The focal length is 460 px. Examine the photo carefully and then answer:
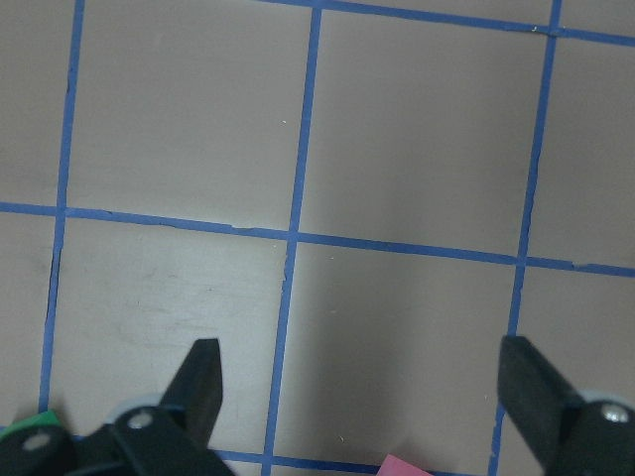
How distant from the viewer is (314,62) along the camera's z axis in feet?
1.538

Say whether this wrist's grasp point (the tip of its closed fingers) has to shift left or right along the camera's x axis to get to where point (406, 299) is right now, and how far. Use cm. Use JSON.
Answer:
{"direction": "right", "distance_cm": 7.2}

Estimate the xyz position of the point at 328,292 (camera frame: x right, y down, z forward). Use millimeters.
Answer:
(3, 58, 479)

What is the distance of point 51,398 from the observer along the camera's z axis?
481 mm

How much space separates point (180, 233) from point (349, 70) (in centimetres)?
23.9

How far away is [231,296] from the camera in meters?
0.478

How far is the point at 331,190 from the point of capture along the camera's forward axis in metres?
0.475

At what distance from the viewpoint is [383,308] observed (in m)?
0.481

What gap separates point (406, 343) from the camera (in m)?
0.482

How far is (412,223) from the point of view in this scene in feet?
1.566

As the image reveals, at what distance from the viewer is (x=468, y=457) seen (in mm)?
488

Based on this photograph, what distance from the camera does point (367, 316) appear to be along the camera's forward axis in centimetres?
48.1

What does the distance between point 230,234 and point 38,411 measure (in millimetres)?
274

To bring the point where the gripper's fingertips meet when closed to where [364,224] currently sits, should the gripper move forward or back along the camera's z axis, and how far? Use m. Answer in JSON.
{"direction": "forward", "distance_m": 0.318}

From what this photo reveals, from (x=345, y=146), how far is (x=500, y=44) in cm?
18.8

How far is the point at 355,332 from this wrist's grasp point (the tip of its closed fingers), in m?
0.329

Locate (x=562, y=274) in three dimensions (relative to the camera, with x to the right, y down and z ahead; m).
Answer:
(0.246, 0.040, 0.481)

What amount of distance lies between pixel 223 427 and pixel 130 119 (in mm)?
332

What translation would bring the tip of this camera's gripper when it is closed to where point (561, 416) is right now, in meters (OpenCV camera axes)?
(0.043, 0.003, -0.053)

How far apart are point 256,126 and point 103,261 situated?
0.685ft

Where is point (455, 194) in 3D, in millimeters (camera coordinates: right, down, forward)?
(134, -42, 476)

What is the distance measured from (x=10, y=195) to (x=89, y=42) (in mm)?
176
